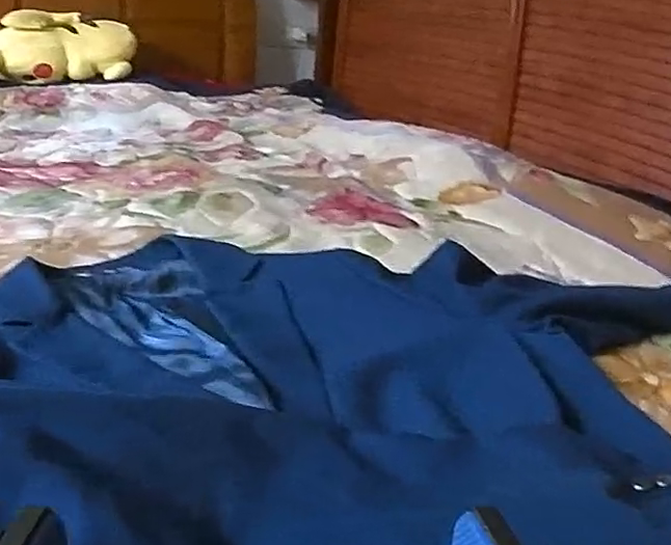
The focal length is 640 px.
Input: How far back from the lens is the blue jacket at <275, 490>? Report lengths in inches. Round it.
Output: About 10 in from the camera.
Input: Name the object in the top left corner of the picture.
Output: It is a yellow plush toy with a round red patch.
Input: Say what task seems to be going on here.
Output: A gripper seems to be about to handle or fold a jacket laid out on a bed.
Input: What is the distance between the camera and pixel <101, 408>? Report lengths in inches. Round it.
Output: 11 in or so.
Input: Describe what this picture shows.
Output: A dark blue jacket with a patterned, shiny lining lies on a bed with a floral cover, with a yellow plush toy near the wooden headboard and reddish-brown wooden panels on the right.
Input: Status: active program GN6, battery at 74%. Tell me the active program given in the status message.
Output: GN6
